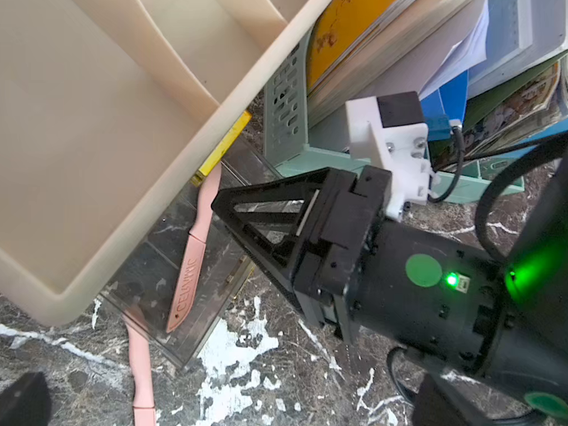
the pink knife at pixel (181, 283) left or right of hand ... left
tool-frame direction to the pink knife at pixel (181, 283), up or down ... down
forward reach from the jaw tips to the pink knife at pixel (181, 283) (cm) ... 22.4
